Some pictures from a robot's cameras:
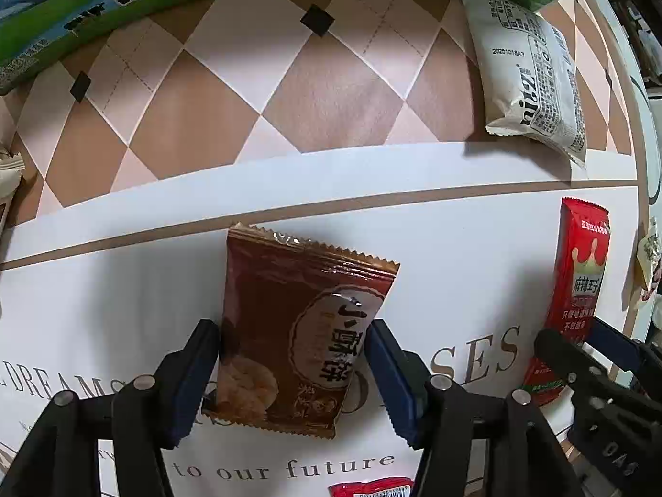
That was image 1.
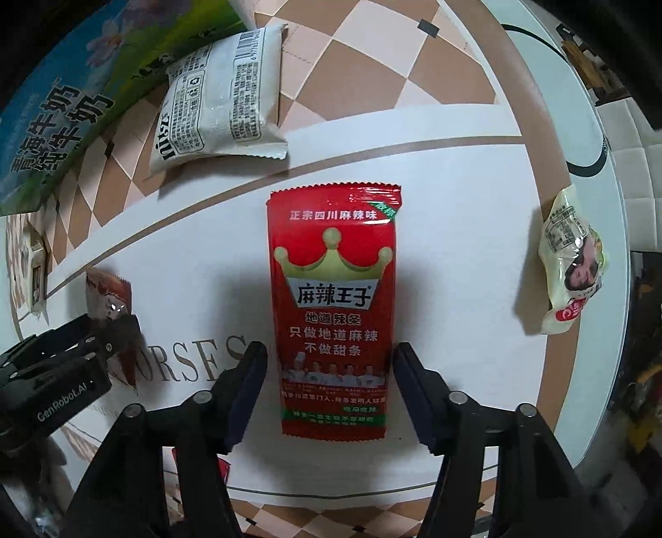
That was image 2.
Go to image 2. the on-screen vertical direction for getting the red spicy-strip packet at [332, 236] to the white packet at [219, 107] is up
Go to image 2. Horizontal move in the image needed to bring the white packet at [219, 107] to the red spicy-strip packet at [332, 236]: right.
